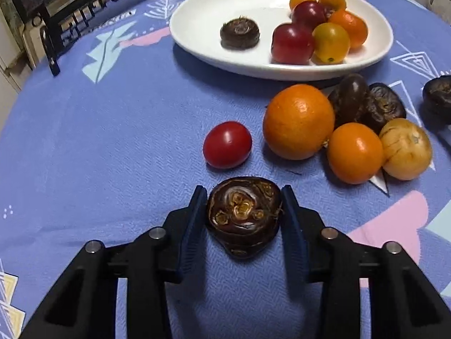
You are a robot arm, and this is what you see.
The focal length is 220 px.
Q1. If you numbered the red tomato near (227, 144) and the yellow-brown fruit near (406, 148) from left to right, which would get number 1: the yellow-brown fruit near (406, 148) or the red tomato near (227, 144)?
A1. the red tomato

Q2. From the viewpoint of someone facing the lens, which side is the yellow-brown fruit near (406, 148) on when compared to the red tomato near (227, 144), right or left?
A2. left

